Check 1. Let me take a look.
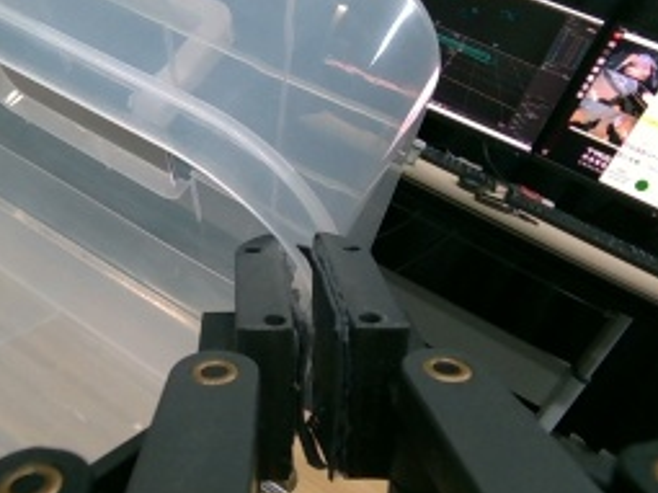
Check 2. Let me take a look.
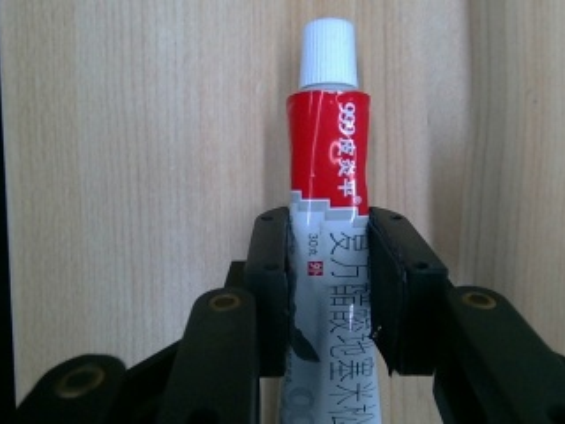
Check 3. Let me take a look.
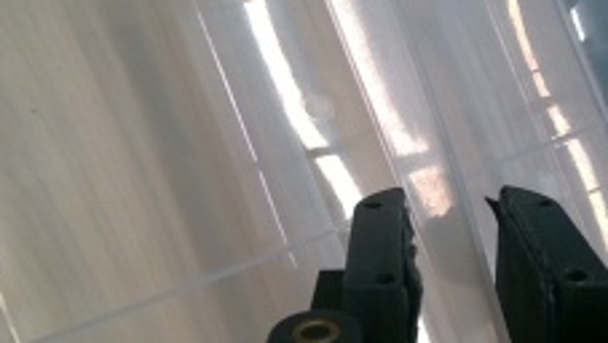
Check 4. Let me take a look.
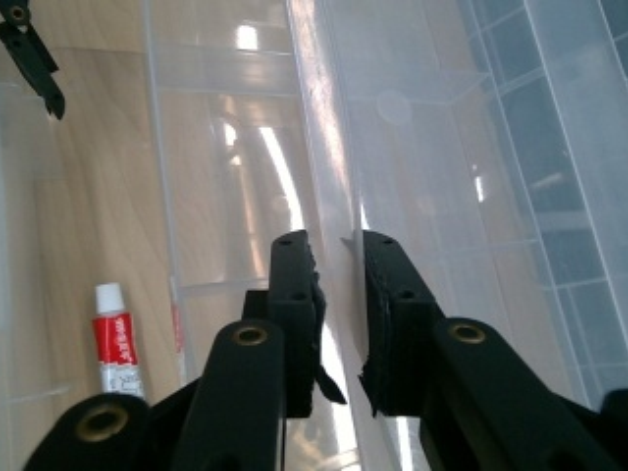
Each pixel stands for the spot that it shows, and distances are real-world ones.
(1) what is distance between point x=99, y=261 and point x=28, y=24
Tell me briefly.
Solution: The Euclidean distance from point x=99, y=261 to point x=28, y=24 measures 0.4 feet.
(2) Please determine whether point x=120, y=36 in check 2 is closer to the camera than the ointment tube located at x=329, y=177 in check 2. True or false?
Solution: false
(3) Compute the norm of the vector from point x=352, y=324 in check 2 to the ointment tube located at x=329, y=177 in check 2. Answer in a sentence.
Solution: Taking depth into account, point x=352, y=324 in check 2 and the ointment tube located at x=329, y=177 in check 2 are 0.1 feet apart.
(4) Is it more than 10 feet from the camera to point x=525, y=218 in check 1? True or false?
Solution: false
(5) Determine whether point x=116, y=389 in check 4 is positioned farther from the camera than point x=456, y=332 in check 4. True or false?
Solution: true
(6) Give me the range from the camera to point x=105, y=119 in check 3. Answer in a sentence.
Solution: The range from the camera to point x=105, y=119 in check 3 is 0.9 feet.
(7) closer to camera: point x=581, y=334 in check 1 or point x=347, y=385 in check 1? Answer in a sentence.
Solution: Of point x=581, y=334 in check 1 and point x=347, y=385 in check 1, the one in front from the camera's view is point x=347, y=385 in check 1.
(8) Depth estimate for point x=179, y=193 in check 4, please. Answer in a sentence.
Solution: Looking through the camera, point x=179, y=193 in check 4 is about 0.9 feet away.
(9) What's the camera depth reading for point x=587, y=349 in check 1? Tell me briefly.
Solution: Point x=587, y=349 in check 1 sits 5.1 feet from the camera.
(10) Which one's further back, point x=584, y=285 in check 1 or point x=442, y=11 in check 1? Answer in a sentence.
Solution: Comparing point x=584, y=285 in check 1 with point x=442, y=11 in check 1, the object at greater depth is point x=442, y=11 in check 1.
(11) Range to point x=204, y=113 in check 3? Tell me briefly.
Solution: Point x=204, y=113 in check 3 is at a depth of 0.9 feet.
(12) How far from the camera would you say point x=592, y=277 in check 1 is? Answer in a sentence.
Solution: The distance from the camera to point x=592, y=277 in check 1 is 3.4 feet.
